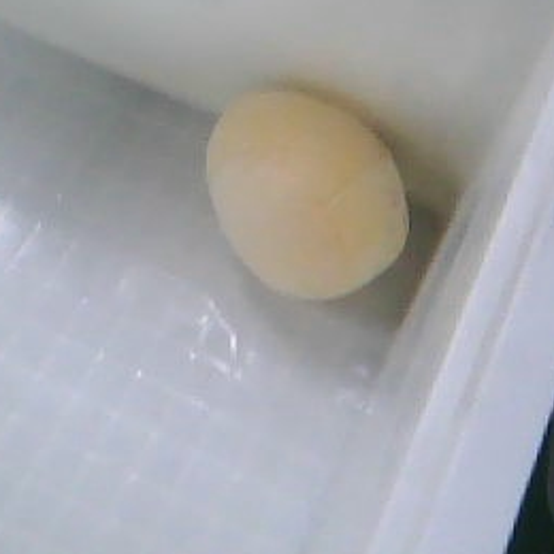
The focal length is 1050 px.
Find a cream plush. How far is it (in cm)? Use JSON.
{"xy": [307, 194], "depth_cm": 35.9}
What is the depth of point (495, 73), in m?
0.345
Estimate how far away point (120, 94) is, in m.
0.450
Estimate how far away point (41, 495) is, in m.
0.360
